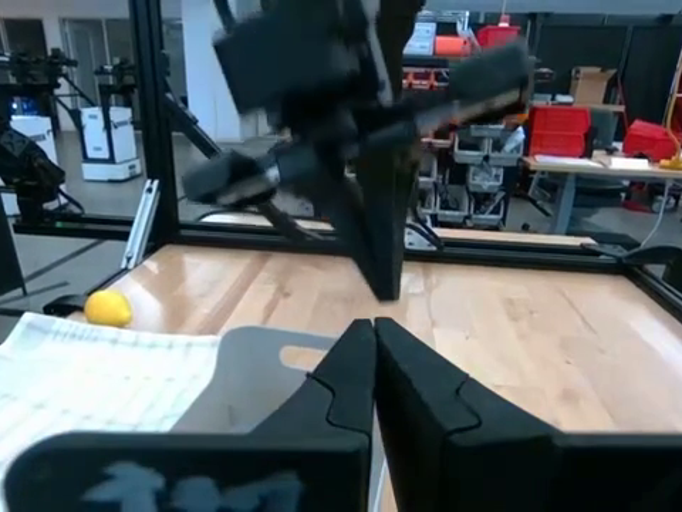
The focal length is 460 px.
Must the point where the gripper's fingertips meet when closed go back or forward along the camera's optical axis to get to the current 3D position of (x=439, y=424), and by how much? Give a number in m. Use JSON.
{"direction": "back", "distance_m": 0.049}

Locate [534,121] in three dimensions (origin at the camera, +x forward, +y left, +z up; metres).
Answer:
(2.246, -0.939, 0.652)

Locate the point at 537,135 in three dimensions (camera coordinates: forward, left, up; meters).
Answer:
(2.267, -0.961, 0.588)

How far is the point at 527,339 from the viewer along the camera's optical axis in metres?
0.513

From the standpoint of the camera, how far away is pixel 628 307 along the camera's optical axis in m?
0.598

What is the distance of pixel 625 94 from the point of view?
383.7 centimetres

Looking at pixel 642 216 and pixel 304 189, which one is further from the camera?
pixel 642 216

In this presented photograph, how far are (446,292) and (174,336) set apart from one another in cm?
35.5

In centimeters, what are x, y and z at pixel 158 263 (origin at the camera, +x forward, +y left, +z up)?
(67.7, 27.4, -1.2)

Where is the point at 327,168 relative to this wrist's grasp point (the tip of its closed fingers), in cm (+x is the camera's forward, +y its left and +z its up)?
(11.7, 1.4, 6.2)

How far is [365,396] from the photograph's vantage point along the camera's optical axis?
6.8 centimetres

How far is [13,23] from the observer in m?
4.058

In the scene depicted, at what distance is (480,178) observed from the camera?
2172 mm

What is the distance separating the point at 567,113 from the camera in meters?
2.260

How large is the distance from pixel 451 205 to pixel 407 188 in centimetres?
214.7

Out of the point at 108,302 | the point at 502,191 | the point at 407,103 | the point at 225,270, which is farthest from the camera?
the point at 502,191

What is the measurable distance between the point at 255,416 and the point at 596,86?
13.317 feet

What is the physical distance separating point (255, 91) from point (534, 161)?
7.340 ft

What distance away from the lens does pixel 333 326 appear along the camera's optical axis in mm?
521

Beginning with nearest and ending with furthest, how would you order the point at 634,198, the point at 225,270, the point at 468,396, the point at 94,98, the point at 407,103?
the point at 468,396
the point at 407,103
the point at 225,270
the point at 634,198
the point at 94,98

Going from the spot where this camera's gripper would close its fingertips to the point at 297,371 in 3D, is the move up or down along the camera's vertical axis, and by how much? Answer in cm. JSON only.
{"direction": "down", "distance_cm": 7.2}

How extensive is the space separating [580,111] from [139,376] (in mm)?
2443

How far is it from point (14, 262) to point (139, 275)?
2133 millimetres

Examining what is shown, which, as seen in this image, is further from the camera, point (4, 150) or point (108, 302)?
point (4, 150)

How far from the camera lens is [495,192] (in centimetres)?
222.8

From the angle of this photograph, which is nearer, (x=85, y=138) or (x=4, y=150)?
(x=4, y=150)

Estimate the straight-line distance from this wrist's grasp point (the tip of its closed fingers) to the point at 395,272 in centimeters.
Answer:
12.4
